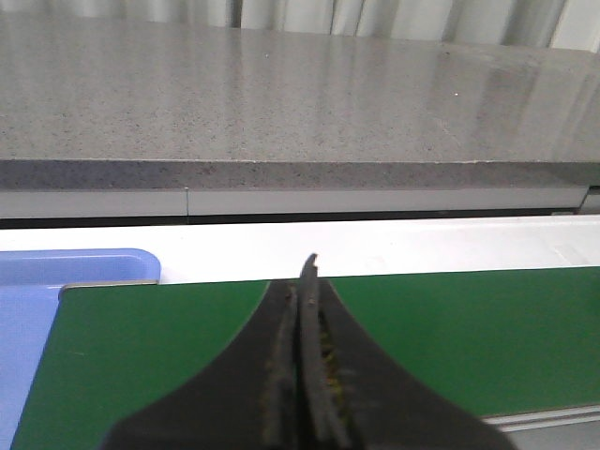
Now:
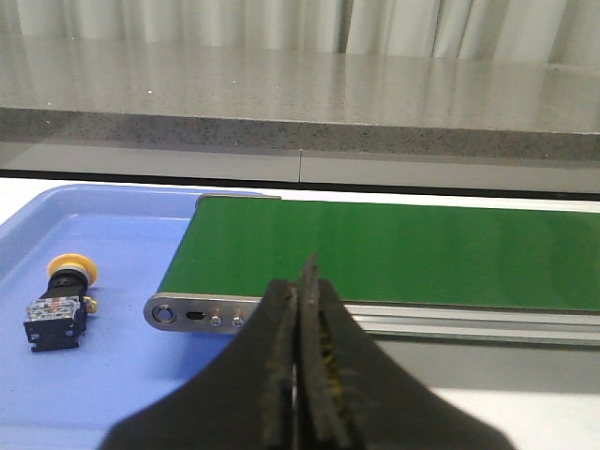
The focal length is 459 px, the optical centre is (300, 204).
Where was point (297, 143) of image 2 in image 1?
[181, 182]
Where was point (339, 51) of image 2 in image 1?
[234, 24]
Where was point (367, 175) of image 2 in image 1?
[258, 206]
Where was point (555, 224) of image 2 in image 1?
[428, 291]
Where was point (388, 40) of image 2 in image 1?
[286, 13]
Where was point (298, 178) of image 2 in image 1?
[186, 212]
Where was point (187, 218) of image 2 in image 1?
[57, 285]
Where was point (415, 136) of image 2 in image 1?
[305, 170]
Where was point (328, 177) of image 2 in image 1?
[218, 210]
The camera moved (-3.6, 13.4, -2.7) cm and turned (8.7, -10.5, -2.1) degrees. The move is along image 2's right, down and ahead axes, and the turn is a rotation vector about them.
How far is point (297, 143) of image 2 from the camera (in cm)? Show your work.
Match in image 1: (181, 182)
Lens distortion: small
With the camera's turn undone = (181, 182) rotated by (-8.7, 10.5, 2.1) degrees = (267, 249)
Parallax in y = 249 − 143 = 106 px
Pixels from centre = 249 − 204 = 45 px
Depth = (focal length × move down − pixels from centre × move ahead) / parallax = (459 × 13.4 − 45 × (-2.7)) / 106 = (6150.6 − (-121.5)) / 106 = 6272.1 / 106 = 59.2 cm
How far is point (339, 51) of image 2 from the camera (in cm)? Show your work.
Match in image 1: (234, 24)
Lens distortion: small
With the camera's turn undone = (234, 24) rotated by (-8.7, 10.5, 2.1) degrees = (325, 101)
Parallax in y = 101 − 51 = 50 px
Pixels from centre = 101 − 204 = -103 px
Depth = (focal length × move down − pixels from centre × move ahead) / parallax = (459 × 13.4 − (-103) × (-2.7)) / 50 = (6150.6 − 278.1) / 50 = 5872.5 / 50 = 117.5 cm
